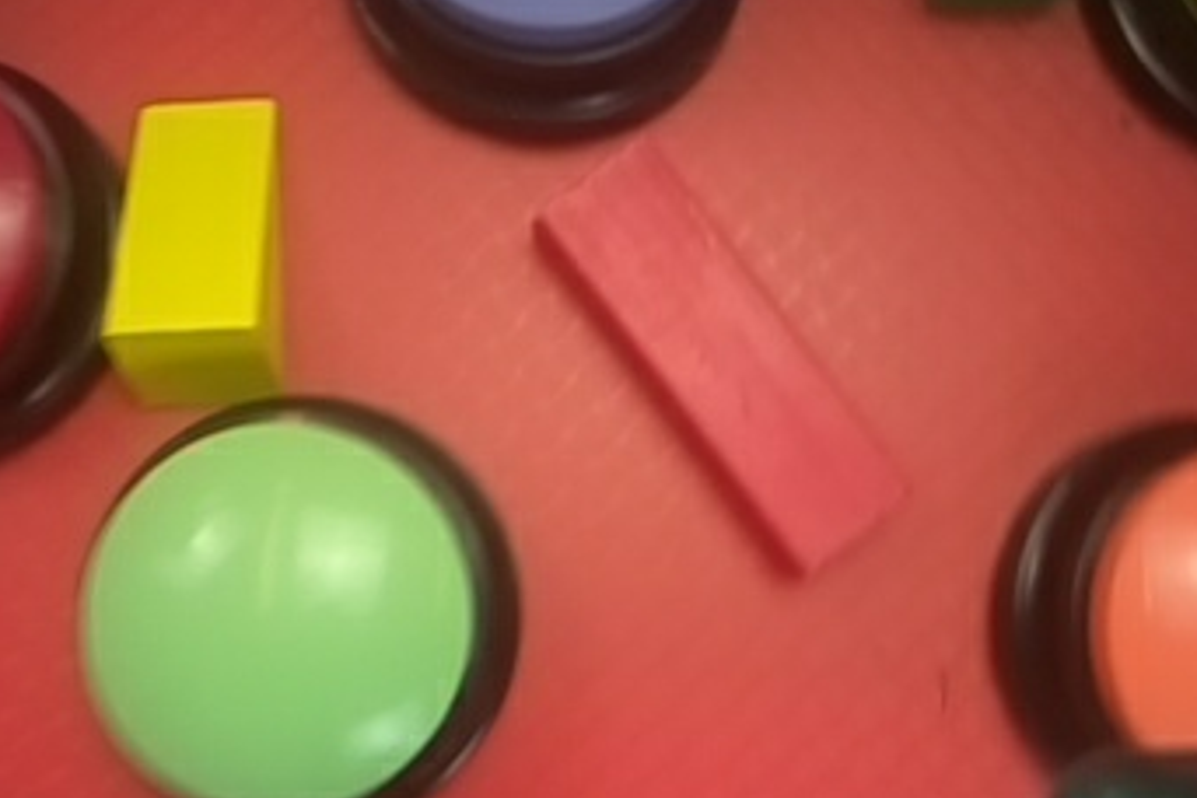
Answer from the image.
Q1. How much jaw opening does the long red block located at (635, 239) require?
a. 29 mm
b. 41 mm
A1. a

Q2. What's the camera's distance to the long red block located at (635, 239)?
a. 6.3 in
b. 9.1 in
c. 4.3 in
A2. b

